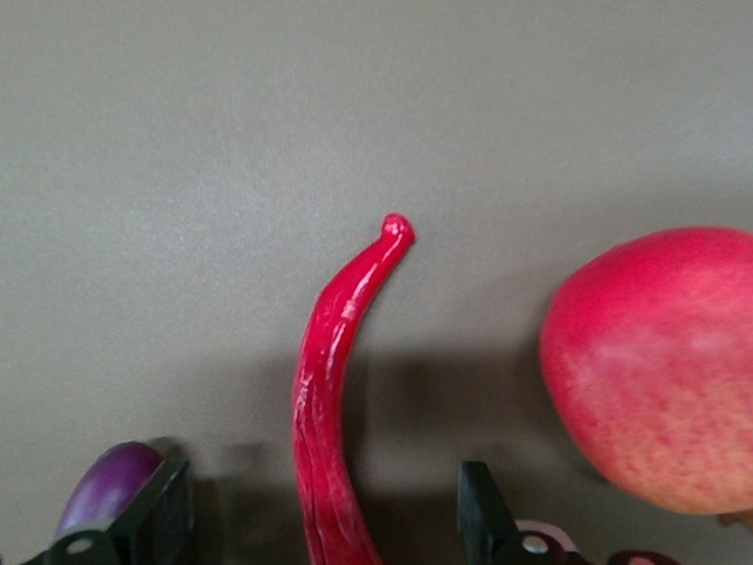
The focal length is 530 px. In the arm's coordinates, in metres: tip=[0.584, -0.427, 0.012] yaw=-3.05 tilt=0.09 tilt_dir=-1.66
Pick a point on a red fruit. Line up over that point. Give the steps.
Red fruit: at (666, 338)
Where the gripper would land: (326, 471)
Offset right in the image ≈ 0.085 m
Offset up in the image ≈ 0.045 m
Image right, in the arm's axes = (cos(yaw), sin(yaw)) = (cos(-3.05), sin(-3.05)) = (-0.996, -0.091)
Image up, in the arm's axes = (-sin(yaw), cos(yaw)) = (0.091, -0.996)
Move = offset right × image right + offset up × image up = 0.085 × (-0.996, -0.091) + 0.045 × (0.091, -0.996) = (-0.081, -0.053) m
New position = tip + move = (0.584, -0.427) + (-0.081, -0.053) = (0.503, -0.480) m
Length of the move = √((-0.081)² + (-0.053)²) = 0.097 m
Lined up before the move (within 0.02 m)? 0.097 ≥ 0.02, so no
